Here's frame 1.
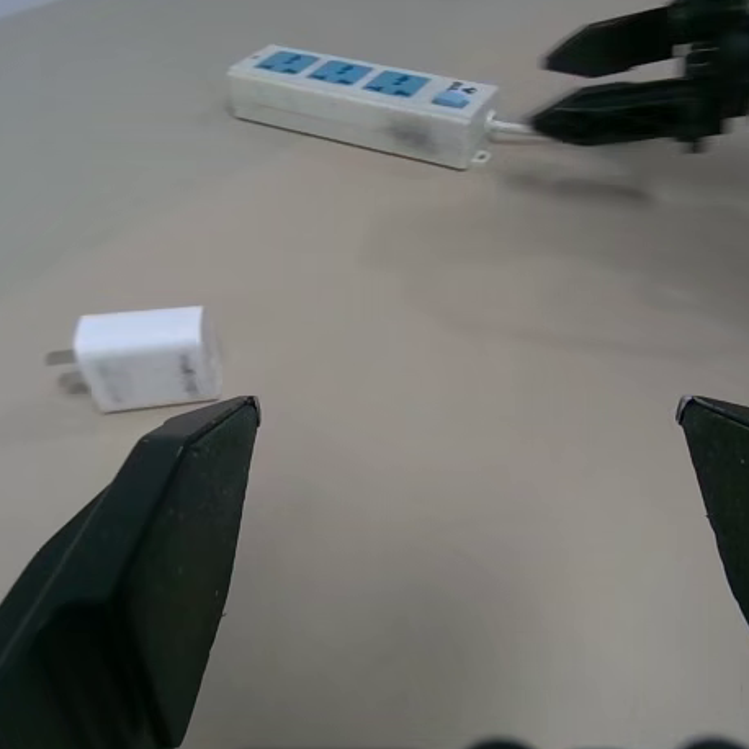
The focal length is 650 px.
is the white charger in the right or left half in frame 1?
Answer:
left
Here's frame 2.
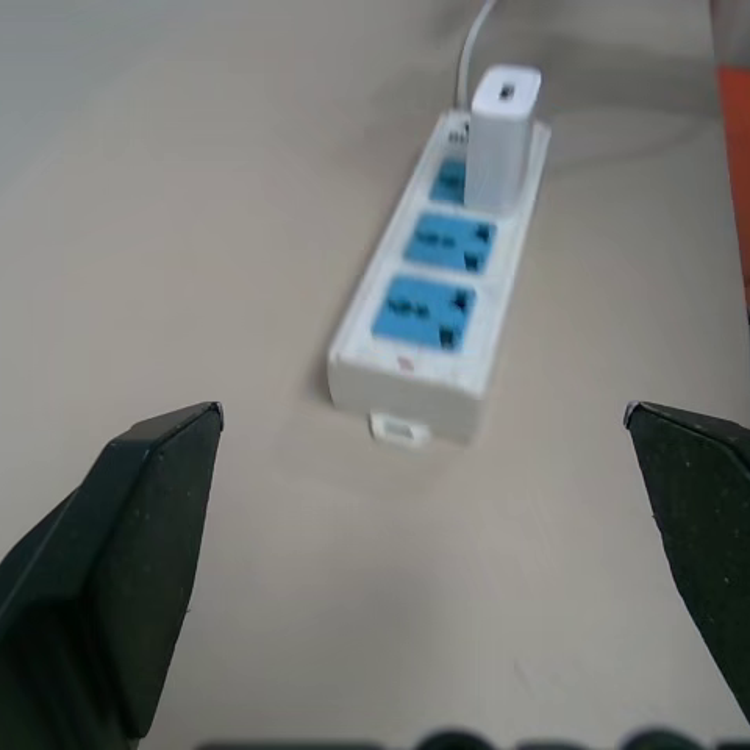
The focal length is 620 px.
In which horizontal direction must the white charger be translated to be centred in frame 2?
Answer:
left
